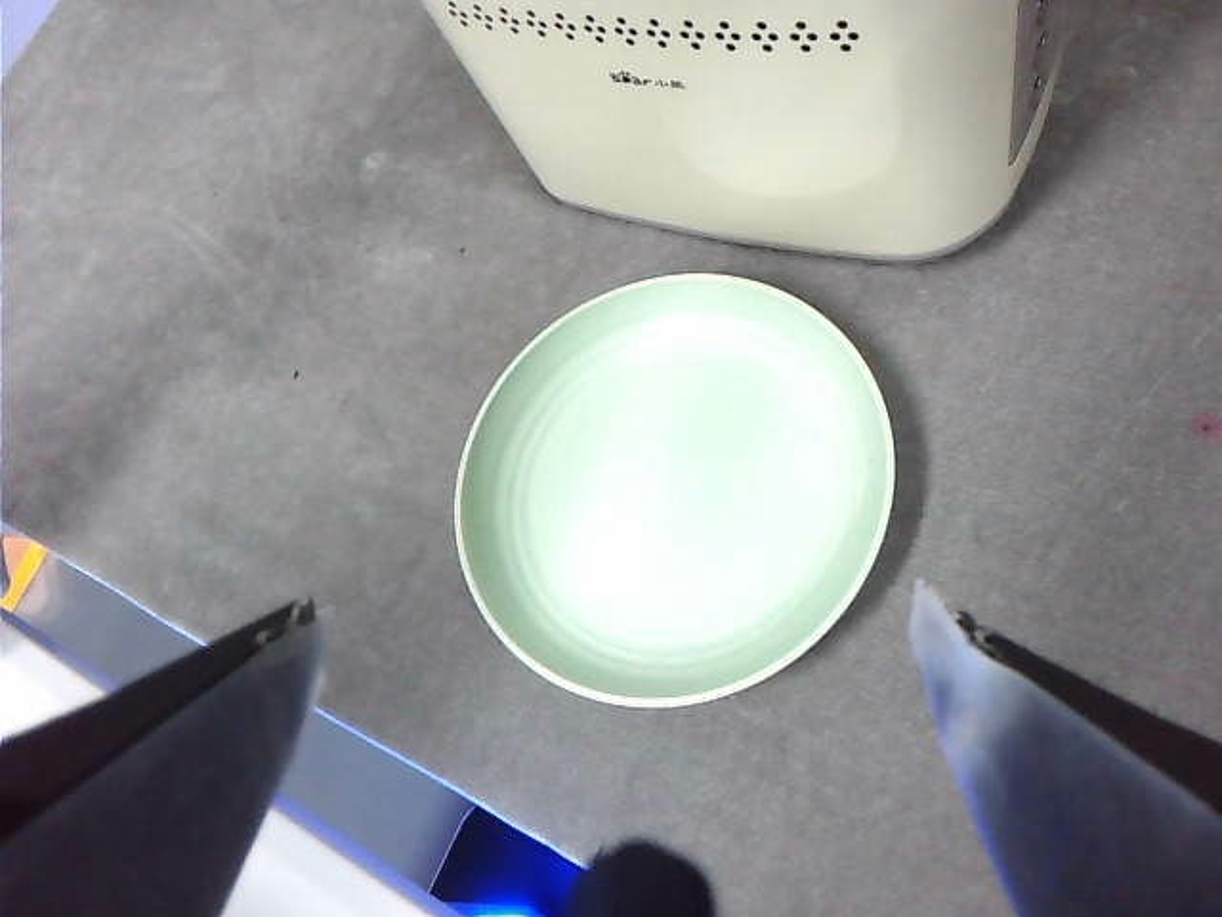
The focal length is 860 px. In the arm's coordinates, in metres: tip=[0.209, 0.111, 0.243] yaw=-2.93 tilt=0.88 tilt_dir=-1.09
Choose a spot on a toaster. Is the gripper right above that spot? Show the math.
Toaster: pixel (764, 115)
Spot straight below the gripper: (803, 783)
Gap right in the image: about 0.018 m, after correcting for the viewing angle (in raw pixels, the point is left of the landing spot)
Gap up in the image: about 0.222 m
Image right, in the arm's axes = (cos(yaw), sin(yaw)) = (cos(-2.93), sin(-2.93)) = (-0.978, -0.210)
Image up, in the arm's axes = (-sin(yaw), cos(yaw)) = (0.210, -0.978)
Move = gap right * image right + gap up * image up = 0.018 * (-0.978, -0.210) + 0.222 * (0.210, -0.978) = (0.029, -0.221) m
New position = tip + move = (0.209, 0.111) + (0.029, -0.221) = (0.238, -0.110) m
Length of the move = sqrt(0.029^2 + (-0.221)^2) = 0.223 m
Lined up (within 0.02 m)? 0.223 >= 0.02, so no
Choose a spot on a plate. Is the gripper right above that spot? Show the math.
Plate: pixel (669, 480)
Spot straight below the gripper: (803, 783)
Gap right in the image: about -0.049 m
Gap up in the image: about 0.131 m
Image right, in the arm's axes = (cos(yaw), sin(yaw)) = (cos(-2.93), sin(-2.93)) = (-0.978, -0.210)
Image up, in the arm's axes = (-sin(yaw), cos(yaw)) = (0.210, -0.978)
Move = gap right * image right + gap up * image up = -0.049 * (-0.978, -0.210) + 0.131 * (0.210, -0.978) = (0.075, -0.118) m
New position = tip + move = (0.209, 0.111) + (0.075, -0.118) = (0.284, -0.007) m
Length of the move = sqrt(0.075^2 + (-0.118)^2) = 0.140 m
Lined up (within 0.02 m)? 0.140 >= 0.02, so no
